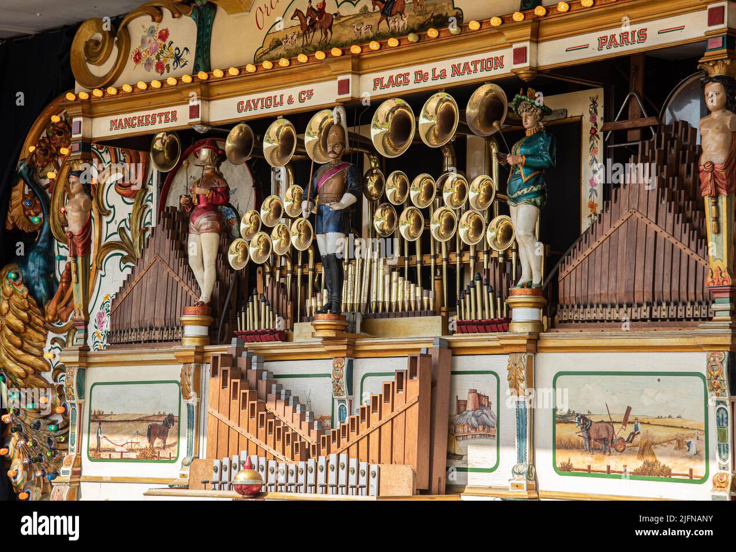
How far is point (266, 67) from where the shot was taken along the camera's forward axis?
9601 millimetres

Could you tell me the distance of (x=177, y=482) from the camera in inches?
382

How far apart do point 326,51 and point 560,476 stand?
3.78 metres

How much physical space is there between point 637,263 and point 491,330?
1.25 m

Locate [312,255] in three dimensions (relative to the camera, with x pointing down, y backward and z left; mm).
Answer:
(-168, -9898, 459)

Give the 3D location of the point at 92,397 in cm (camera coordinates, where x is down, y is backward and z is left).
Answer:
(110, -1071, 248)

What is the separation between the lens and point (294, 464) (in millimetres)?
8554

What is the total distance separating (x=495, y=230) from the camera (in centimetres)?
863

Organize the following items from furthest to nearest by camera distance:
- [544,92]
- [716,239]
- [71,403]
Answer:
1. [71,403]
2. [544,92]
3. [716,239]

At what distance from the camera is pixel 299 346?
9343 millimetres

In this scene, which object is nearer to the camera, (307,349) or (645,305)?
(645,305)

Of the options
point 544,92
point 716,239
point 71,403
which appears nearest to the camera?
point 716,239

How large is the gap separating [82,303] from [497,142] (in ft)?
14.0

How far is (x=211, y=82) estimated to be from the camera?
10.1m

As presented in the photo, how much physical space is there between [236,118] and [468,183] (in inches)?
82.6

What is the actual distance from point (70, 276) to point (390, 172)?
3.74 metres

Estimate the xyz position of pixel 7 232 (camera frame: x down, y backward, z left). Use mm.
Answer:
(-444, -12192, 3701)

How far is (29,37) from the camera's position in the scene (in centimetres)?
1225

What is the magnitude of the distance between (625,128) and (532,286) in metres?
1.28

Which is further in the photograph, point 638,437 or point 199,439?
point 199,439

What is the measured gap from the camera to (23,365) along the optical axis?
39.3 feet

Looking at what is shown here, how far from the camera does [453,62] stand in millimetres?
8688
